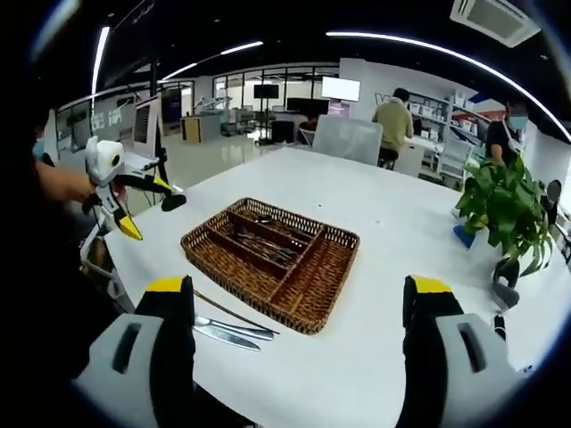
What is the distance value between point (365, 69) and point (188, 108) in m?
5.663

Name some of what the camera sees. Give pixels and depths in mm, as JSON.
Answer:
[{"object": "loose knives", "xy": [239, 341], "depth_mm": 232}]

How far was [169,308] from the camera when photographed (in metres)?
0.063

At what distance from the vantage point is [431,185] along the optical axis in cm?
92.6

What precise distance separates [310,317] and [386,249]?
0.947 feet

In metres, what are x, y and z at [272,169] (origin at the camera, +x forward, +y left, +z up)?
(0.942, 0.114, 0.145)

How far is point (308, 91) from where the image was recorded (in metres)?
5.012

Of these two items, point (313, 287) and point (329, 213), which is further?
point (329, 213)

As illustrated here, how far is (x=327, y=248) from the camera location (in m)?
0.446

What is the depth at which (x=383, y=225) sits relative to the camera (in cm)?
55.0

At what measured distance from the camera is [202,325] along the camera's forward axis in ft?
0.805

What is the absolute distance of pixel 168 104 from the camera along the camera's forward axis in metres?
4.472

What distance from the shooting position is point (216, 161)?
3367 millimetres

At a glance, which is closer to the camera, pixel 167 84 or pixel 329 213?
pixel 329 213

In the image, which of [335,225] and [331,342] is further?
[335,225]

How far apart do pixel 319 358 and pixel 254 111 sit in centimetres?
611.5

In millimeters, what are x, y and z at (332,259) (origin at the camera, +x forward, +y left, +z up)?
(414, -86, -142)

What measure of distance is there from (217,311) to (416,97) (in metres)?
5.451
